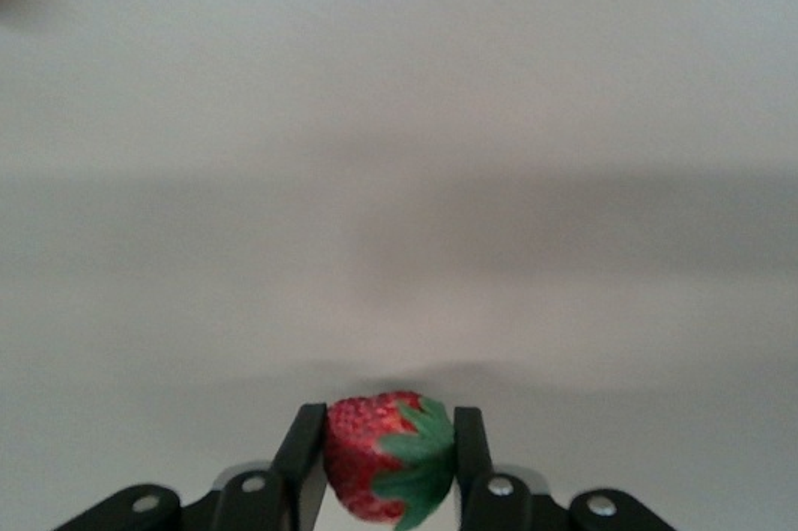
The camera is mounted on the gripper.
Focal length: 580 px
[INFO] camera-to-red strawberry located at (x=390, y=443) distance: 13 centimetres.
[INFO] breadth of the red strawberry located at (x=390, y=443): 3 centimetres.
